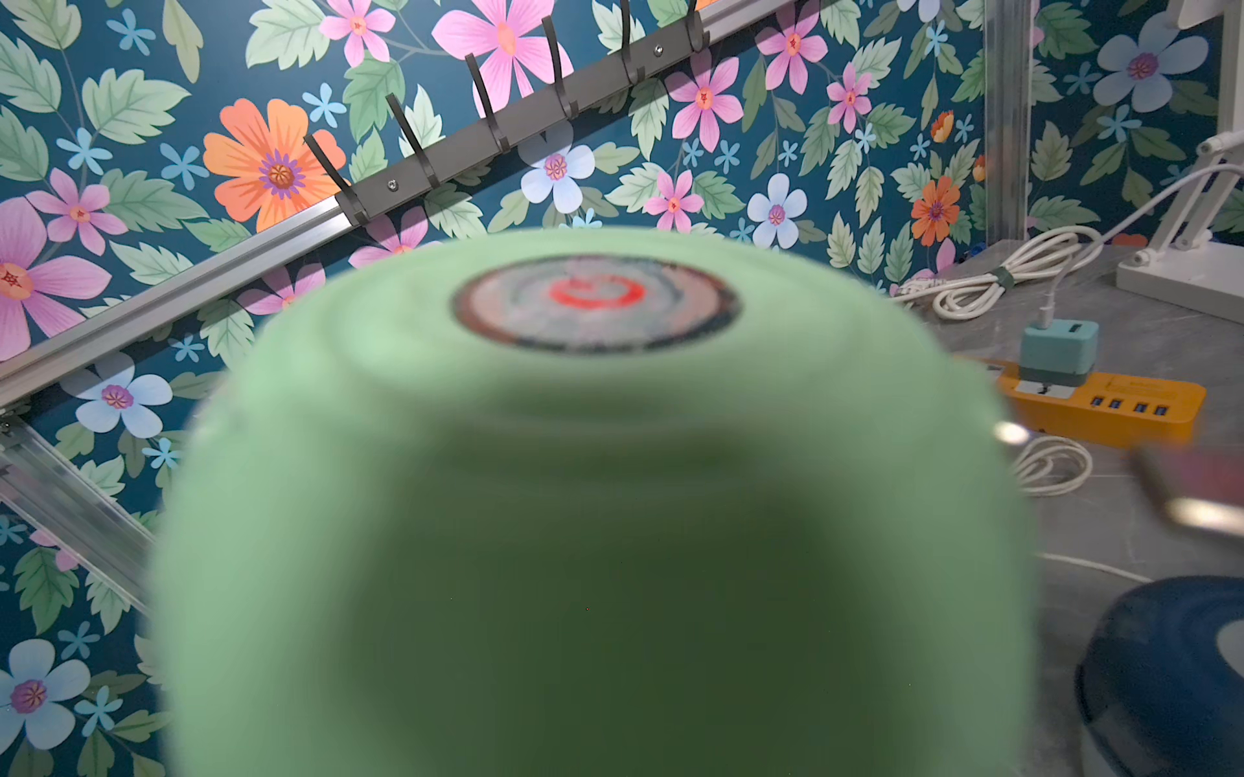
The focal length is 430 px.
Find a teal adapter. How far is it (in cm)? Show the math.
Position in the image: (1056, 349)
Endpoints: (1055, 383), (1061, 319)
Apparent size = √((1061 - 1055)² + (383 - 319)²) = 64 px
Actual size ≈ 5.0 cm
Depth = focal length · actual size / apparent size = 430 · 5.0 / 64 = 33.6 cm
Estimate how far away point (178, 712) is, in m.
0.067
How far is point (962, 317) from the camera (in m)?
0.526
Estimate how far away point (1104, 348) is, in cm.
42.0
